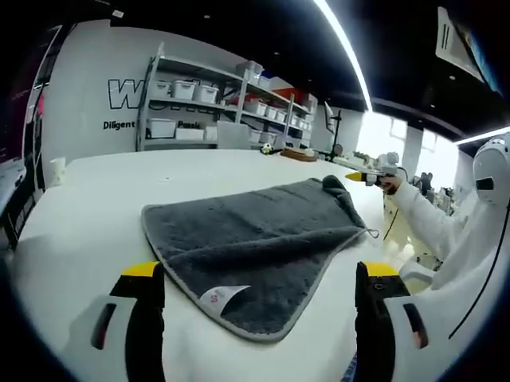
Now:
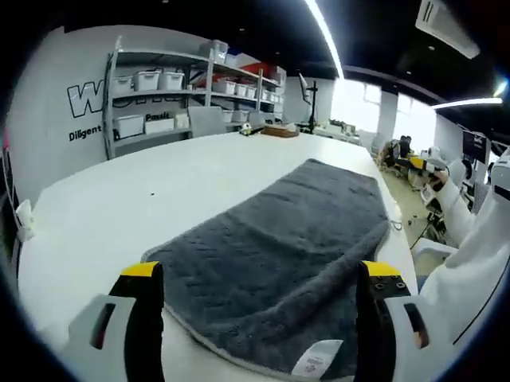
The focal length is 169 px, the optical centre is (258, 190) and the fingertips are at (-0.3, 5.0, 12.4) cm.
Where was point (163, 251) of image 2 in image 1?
[159, 208]
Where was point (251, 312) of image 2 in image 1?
[198, 249]
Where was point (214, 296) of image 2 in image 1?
[180, 235]
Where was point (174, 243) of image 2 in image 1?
[168, 206]
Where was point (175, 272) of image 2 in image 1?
[161, 219]
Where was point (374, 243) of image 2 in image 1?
[329, 237]
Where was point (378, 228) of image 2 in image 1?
[341, 228]
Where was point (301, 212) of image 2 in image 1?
[278, 208]
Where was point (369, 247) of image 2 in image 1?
[321, 237]
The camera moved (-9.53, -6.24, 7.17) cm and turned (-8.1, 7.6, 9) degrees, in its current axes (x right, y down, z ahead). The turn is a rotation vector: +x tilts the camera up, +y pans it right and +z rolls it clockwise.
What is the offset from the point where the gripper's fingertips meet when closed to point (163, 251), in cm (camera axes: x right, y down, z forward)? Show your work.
Same point in image 1: (159, 208)
Lens distortion: too large to triangulate
Depth ≈ 20.9 cm
Right of the camera ≈ -14.0 cm
Down from the camera ≈ 9.0 cm
From the fingertips = (right, down, depth) − fingertips = (-14.0, 9.0, 20.9) − (-0.3, 5.0, 12.4) = (-13.7, 4.0, 8.5) cm
Is that point where the fingertips would close? no
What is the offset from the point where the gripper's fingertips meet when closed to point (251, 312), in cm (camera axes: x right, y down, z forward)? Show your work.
Same point in image 1: (198, 249)
Lens distortion: too large to triangulate
Depth ≈ 14.8 cm
Right of the camera ≈ -0.8 cm
Down from the camera ≈ 13.2 cm
From the fingertips = (right, down, depth) − fingertips = (-0.8, 13.2, 14.8) − (-0.3, 5.0, 12.4) = (-0.5, 8.2, 2.4) cm
Is that point where the fingertips would close? no
